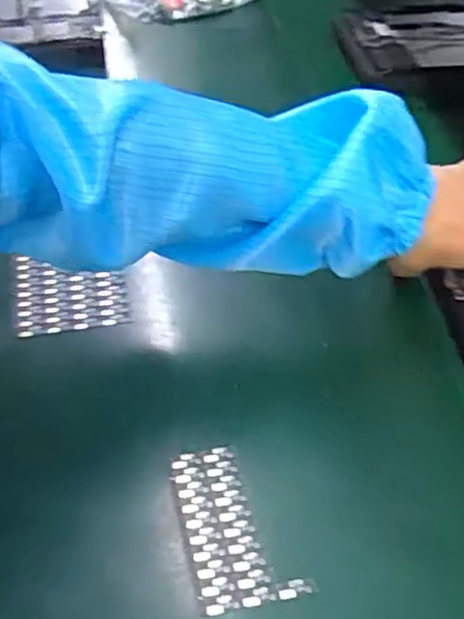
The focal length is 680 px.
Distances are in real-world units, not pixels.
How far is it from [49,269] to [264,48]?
45.0 cm

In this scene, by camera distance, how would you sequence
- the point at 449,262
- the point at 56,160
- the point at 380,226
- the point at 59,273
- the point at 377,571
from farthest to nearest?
1. the point at 59,273
2. the point at 449,262
3. the point at 380,226
4. the point at 377,571
5. the point at 56,160

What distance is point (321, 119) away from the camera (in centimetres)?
40.9

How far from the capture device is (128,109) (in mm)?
342

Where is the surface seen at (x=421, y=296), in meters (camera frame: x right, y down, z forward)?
(0.132, -0.008, 0.488)

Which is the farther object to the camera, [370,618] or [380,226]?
[380,226]

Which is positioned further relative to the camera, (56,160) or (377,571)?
(377,571)

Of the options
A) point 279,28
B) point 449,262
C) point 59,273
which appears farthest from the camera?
point 279,28

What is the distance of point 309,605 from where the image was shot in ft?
1.15

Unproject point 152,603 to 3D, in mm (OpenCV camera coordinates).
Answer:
(-42, 157, 348)

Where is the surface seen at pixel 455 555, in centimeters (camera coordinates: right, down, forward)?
(12.4, 13.7, 37.5)

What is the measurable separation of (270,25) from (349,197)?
519 millimetres

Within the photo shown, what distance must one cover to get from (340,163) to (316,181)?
16 mm

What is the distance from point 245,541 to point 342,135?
0.763 ft

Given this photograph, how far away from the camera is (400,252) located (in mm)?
440

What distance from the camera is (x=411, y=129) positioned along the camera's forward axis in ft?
1.34

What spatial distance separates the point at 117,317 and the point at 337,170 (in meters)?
0.20

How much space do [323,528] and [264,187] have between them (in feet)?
0.64

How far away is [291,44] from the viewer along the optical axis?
32.34 inches

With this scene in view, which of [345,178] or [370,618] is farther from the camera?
[345,178]

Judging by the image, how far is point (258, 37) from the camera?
32.55 inches

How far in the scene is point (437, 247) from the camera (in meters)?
0.45

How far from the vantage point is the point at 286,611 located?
0.35 meters
